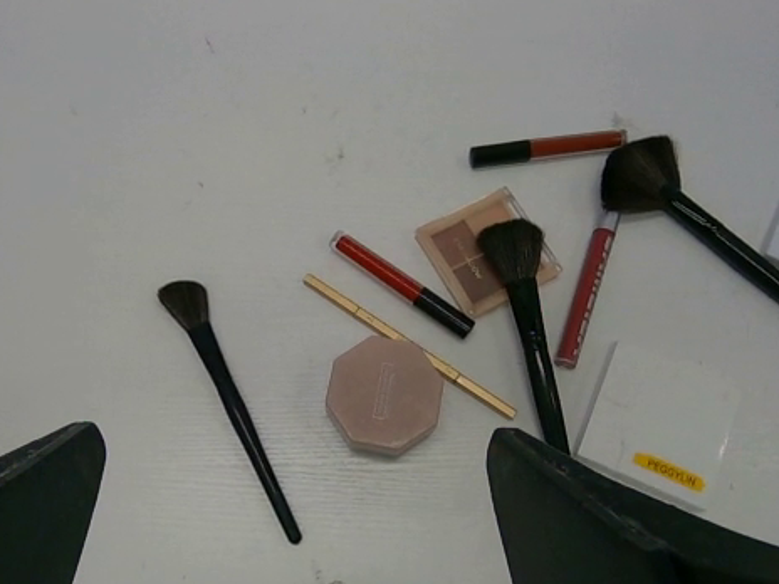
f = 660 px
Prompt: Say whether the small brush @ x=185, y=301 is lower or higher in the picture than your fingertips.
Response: higher

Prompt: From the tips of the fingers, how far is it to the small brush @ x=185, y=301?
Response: 27 cm

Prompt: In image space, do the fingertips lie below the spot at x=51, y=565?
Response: no

